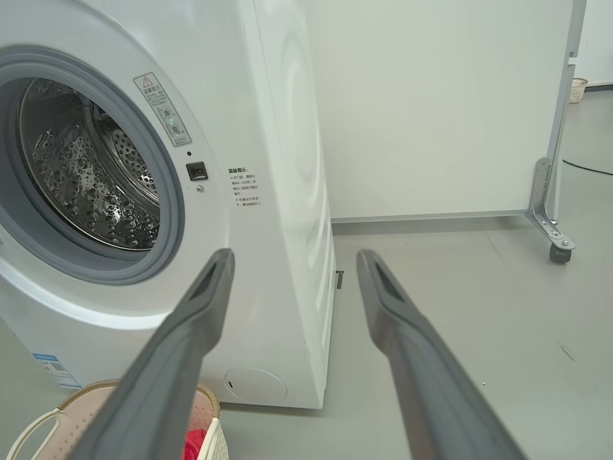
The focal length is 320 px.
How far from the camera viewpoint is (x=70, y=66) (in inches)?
11.34

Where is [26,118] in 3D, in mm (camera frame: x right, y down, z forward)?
(-419, -167, 424)

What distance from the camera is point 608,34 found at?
6.919 ft

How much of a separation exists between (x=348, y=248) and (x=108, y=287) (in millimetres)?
688

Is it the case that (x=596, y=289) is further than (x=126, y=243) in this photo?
Yes

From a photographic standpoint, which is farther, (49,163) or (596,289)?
(596,289)

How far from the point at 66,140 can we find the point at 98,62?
367mm

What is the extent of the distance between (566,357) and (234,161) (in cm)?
67.6

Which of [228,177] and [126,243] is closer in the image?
[228,177]

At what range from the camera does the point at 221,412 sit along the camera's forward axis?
55.4cm

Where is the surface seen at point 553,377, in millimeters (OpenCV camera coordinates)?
(423, 252, 553)

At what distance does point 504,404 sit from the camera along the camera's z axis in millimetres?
523

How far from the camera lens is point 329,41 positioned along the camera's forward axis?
2.422ft

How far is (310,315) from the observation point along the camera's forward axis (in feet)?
1.473

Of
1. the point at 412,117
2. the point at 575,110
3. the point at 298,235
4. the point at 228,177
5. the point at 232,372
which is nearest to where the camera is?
the point at 228,177

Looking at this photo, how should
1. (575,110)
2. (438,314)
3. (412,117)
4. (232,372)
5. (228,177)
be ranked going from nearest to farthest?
(228,177), (232,372), (438,314), (412,117), (575,110)

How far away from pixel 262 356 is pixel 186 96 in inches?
14.22

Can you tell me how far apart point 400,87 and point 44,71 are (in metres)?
0.714

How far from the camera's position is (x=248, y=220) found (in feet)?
1.122

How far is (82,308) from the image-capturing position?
47.6 cm

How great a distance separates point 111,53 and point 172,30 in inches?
3.04

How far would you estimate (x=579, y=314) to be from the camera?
0.660m

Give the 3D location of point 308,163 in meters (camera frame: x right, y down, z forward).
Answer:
(0.002, -0.103, 0.491)
